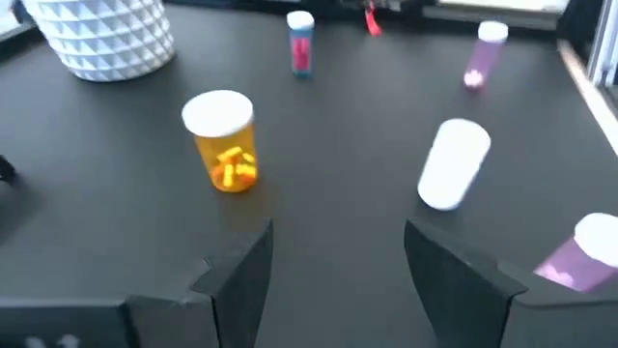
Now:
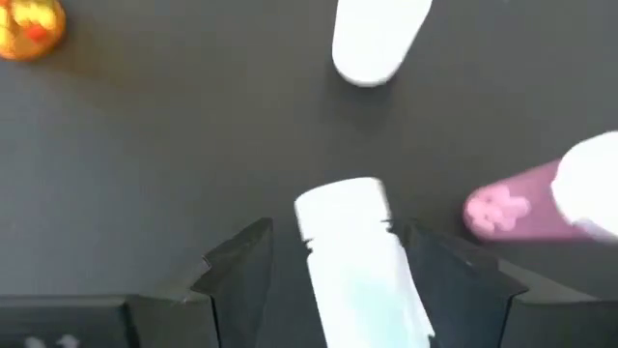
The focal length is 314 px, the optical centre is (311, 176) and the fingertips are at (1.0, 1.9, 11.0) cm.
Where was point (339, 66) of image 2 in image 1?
[426, 197]
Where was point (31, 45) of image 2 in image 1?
[241, 185]
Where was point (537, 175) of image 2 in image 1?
[565, 251]
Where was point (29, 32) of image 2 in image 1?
[242, 178]
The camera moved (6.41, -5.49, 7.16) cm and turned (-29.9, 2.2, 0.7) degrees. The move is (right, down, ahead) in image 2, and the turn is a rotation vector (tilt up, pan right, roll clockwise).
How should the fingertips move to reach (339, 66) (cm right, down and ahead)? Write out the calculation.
Match in image 1: (426, 197)
Lens distortion: small
Corrected for the turn = (426, 197) rotated by (29.9, -2.2, -0.7) degrees = (423, 22)
Parallax in x = 423 - 339 = 84 px
Pixels from centre = 423 - 311 = 112 px
Depth = (focal length × move right - pixels from centre × move ahead) / parallax = (314 × 6.41 - 112 × 7.16) / 84 = (2012.74 - 801.92) / 84 = 1210.82 / 84 = 14.4 cm
Right of the camera = (x - centre x) × depth / focal length = (339 - 311) × 14.4 / 314 = 1.3 cm
Down from the camera = (y - centre y) × depth / focal length = (66 - 176) × 14.4 / 314 = -5.0 cm
Offset = (right, down, depth) - fingertips = (1.3, -5.0, 14.4) - (1.0, 1.9, 11.0) = (0.3, -6.9, 3.4) cm
Between the fingers? no
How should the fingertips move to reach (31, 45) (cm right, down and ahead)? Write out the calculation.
Match in image 1: (241, 185)
Lens distortion: small
Corrected for the turn = (241, 185) rotated by (29.9, -2.2, -0.7) degrees = (217, 7)
Parallax in x = 217 - 31 = 186 px
Pixels from centre = 217 - 311 = -94 px
Depth = (focal length × move right - pixels from centre × move ahead) / parallax = (314 × 6.41 - (-94) × 7.16) / 186 = (2012.74 - (-673.04)) / 186 = 2685.78 / 186 = 14.4 cm
Right of the camera ≈ -13.0 cm
Down from the camera ≈ -6.1 cm
Offset = (right, down, depth) - fingertips = (-13.0, -6.1, 14.4) - (1.0, 1.9, 11.0) = (-14.0, -8.0, 3.4) cm
Between the fingers? no
